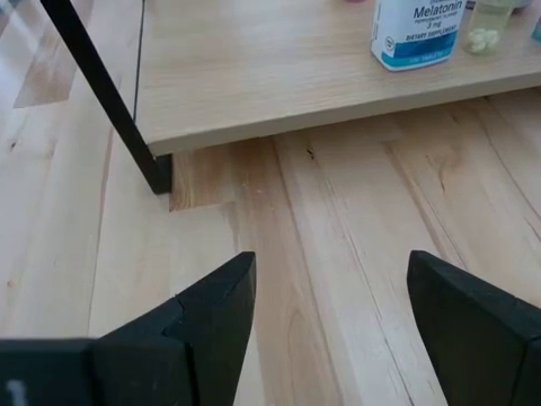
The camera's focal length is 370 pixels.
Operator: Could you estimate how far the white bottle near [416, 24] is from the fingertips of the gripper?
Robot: Roughly 174 mm
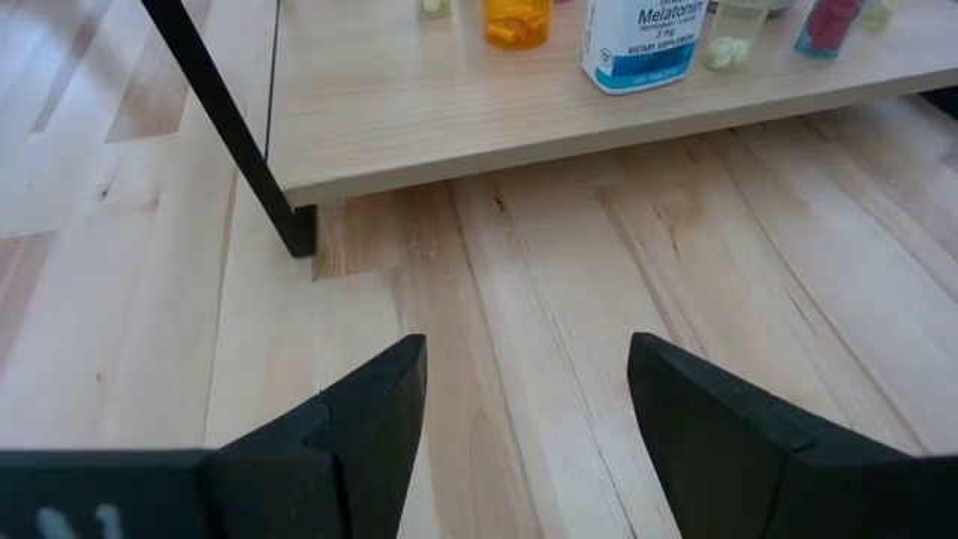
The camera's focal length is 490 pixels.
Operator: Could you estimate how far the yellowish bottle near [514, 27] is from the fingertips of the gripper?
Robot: Roughly 223 mm
